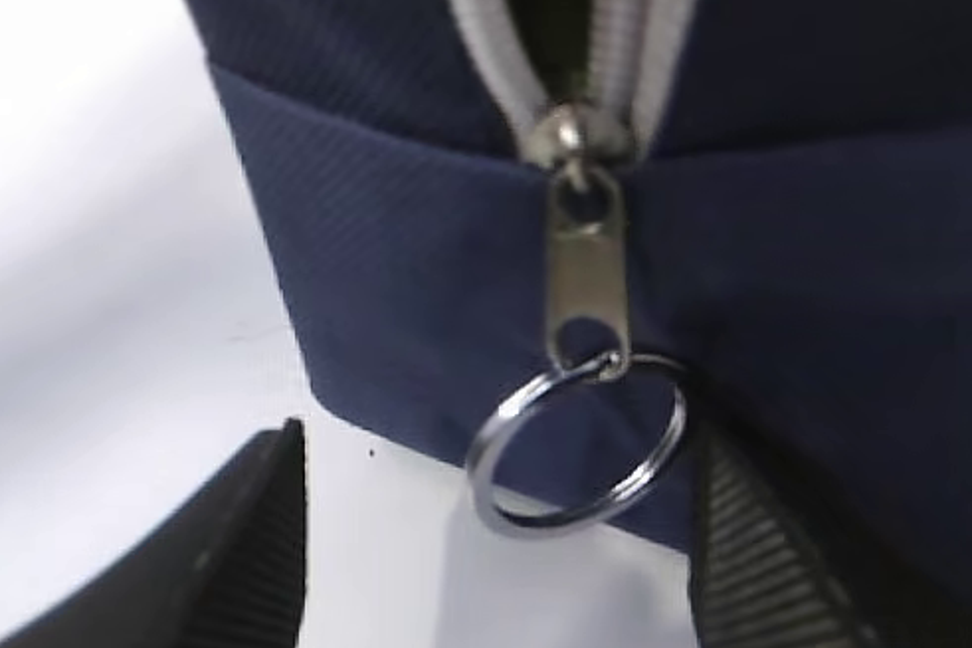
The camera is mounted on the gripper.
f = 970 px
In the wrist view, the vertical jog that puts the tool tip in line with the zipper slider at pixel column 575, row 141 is 49 mm up.
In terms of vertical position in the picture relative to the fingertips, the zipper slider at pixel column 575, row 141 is further up.
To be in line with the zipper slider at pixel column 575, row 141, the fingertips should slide 7 mm right.
